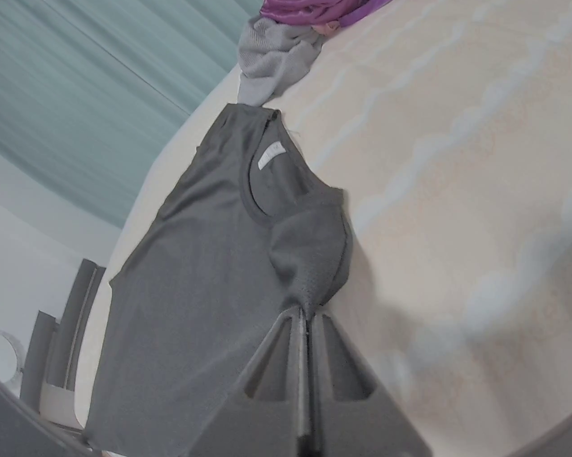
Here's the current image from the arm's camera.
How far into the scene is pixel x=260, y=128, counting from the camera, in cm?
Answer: 28.2
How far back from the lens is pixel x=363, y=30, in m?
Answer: 0.236
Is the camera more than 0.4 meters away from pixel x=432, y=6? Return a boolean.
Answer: False
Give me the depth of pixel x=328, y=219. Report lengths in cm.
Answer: 13.3
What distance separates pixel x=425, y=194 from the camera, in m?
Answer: 0.110
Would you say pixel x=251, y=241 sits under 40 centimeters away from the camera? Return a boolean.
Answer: True
